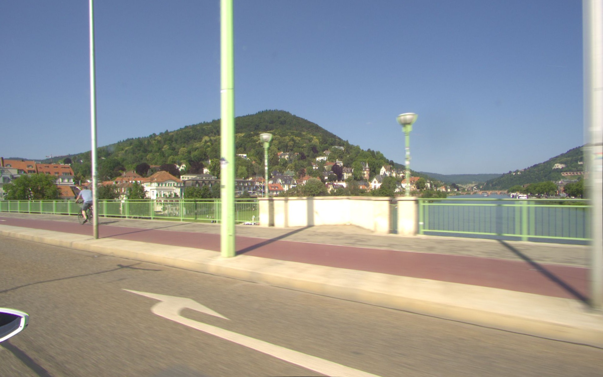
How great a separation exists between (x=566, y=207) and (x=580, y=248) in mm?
963

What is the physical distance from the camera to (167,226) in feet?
41.0

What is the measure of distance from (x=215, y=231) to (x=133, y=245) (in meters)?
2.80

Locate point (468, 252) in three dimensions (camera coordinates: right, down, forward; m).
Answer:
(3.60, 1.21, 6.65)

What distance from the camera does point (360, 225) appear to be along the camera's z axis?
36.2 ft

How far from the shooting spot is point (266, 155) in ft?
39.6

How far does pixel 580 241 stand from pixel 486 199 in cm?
209

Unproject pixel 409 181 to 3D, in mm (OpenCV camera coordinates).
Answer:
(3225, -369, 9227)

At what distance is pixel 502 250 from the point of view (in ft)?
22.4

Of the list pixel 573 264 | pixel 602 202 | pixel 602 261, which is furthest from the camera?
pixel 573 264

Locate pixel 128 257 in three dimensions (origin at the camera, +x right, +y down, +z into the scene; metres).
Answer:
(-4.32, 1.52, 7.70)

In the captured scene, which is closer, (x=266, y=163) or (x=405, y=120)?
(x=405, y=120)

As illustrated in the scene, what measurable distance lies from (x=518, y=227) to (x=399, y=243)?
3.01 metres

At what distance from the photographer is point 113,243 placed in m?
8.68

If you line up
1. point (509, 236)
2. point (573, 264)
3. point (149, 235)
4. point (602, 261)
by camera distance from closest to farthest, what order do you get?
point (602, 261) < point (573, 264) < point (509, 236) < point (149, 235)

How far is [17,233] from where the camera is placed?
12247mm

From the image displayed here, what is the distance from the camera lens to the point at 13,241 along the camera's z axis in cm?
1075

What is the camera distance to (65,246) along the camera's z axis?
31.6ft

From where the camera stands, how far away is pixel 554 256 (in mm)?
6203

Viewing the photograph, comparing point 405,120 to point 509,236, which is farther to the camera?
point 405,120

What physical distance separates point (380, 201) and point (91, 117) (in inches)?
374

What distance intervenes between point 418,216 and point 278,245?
441cm
